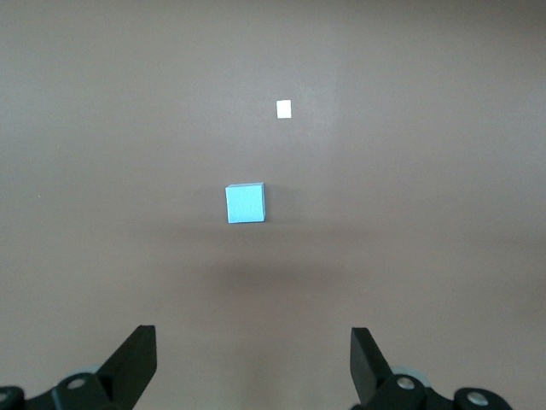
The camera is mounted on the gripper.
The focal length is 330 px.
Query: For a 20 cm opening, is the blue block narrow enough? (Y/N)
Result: Y
